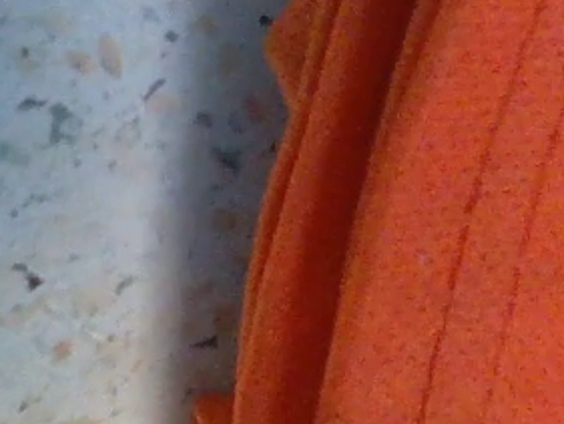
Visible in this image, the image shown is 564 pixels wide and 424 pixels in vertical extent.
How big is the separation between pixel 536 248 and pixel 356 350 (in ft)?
0.072

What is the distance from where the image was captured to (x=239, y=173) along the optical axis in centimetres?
8.0

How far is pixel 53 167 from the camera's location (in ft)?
0.233

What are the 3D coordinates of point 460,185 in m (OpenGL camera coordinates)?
(0.016, 0.002, -0.078)

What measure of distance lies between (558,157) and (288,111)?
0.027 meters

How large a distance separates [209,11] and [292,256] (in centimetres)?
2.4

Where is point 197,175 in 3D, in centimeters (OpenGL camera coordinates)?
(-0.8, 0.4, -7.8)

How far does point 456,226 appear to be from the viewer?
0.079 meters

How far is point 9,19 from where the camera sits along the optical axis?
0.215 ft

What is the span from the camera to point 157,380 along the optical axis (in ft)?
0.275

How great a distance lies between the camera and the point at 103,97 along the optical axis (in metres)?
0.071

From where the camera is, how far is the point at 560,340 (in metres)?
0.089

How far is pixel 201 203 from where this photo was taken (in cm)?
7.9

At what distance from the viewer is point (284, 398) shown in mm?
77

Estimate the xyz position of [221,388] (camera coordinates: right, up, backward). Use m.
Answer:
(-0.007, -0.020, -0.088)

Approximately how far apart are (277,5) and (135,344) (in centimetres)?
3.7
